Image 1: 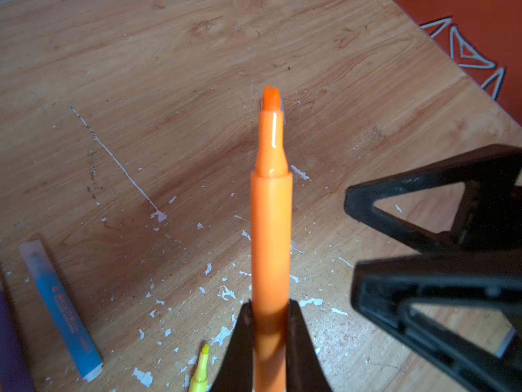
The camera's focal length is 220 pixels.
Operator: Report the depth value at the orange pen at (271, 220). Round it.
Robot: Roughly 0.08 meters.
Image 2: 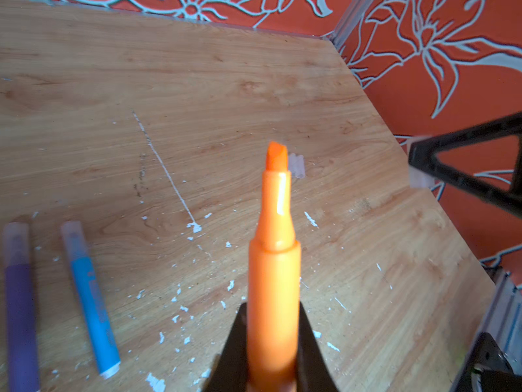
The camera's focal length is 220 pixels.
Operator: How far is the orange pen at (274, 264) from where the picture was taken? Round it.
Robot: The orange pen at (274, 264) sits about 0.06 meters away.
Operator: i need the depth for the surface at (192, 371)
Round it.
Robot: About 0.22 meters from the camera.
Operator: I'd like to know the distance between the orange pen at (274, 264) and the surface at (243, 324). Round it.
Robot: About 0.04 meters, straight-line.
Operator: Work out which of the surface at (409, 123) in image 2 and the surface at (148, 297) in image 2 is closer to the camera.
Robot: The surface at (148, 297) in image 2, by the look of it.
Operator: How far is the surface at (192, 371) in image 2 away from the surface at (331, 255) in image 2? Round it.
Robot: approx 0.22 meters
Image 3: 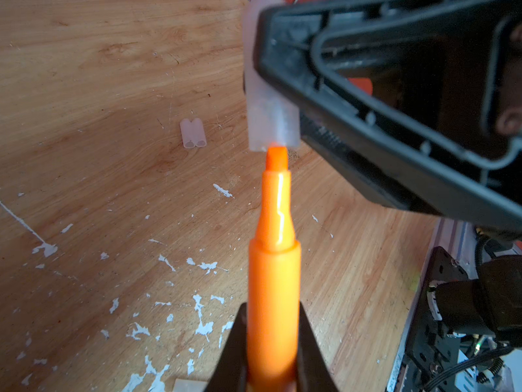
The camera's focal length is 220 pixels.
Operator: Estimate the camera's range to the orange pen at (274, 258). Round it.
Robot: 0.06 meters.
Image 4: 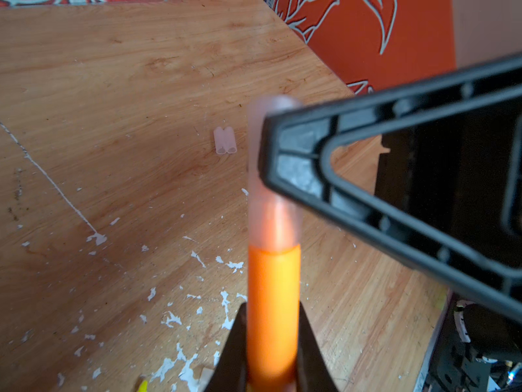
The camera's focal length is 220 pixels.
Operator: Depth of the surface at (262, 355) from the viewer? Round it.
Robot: Around 0.07 meters.
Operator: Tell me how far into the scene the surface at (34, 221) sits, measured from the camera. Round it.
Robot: Estimated at 0.22 meters.
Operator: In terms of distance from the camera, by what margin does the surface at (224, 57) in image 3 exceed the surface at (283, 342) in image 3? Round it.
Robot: That's about 0.34 meters.
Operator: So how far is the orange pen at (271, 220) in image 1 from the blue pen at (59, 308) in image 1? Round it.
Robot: Approximately 0.25 meters.
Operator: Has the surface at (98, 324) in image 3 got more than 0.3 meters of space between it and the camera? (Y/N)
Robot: N
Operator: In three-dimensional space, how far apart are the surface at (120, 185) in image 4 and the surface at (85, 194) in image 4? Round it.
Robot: Close to 0.03 meters.
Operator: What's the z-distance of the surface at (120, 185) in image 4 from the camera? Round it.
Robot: It's roughly 0.26 meters from the lens.
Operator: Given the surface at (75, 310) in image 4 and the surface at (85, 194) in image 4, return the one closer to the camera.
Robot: The surface at (75, 310) in image 4 is nearer.
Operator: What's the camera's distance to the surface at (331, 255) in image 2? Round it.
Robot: The surface at (331, 255) in image 2 sits about 0.34 meters away.
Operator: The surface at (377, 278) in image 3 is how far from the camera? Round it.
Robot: 0.32 meters from the camera.
